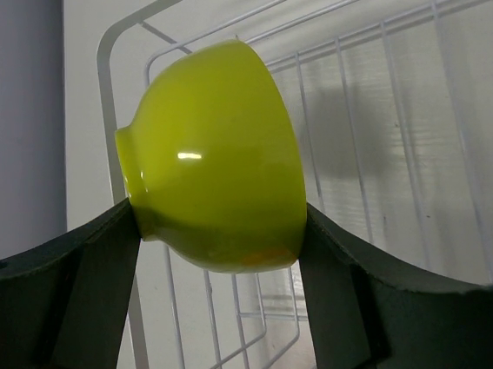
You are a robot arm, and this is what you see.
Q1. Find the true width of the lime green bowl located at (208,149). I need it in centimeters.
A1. Just about 6.1 centimeters.

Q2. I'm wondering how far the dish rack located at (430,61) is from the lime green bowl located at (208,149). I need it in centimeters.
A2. Straight line: 18.7 centimeters.

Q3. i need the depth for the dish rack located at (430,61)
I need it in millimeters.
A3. It's about 220 millimeters away.

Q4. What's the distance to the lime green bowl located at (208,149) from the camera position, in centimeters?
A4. Close to 11.0 centimeters.

